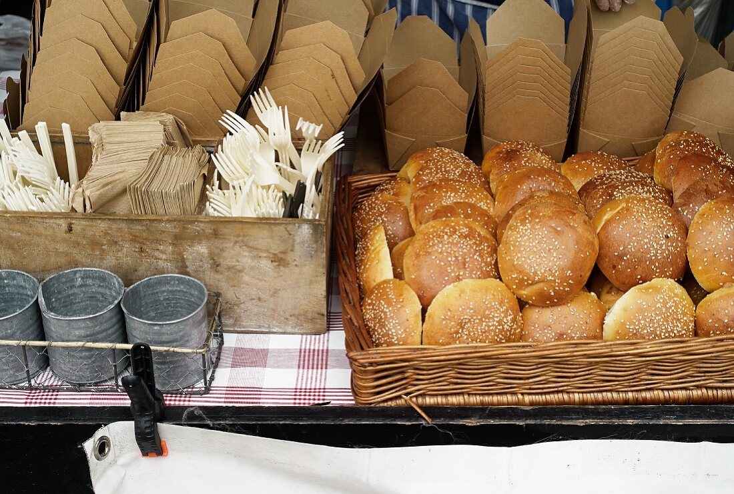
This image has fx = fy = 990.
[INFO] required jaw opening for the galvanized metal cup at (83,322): 79 mm
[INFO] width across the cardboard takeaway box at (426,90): 128 mm
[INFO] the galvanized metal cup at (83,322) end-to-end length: 114 mm
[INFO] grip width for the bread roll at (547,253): 105 mm
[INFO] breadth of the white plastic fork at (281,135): 24 mm
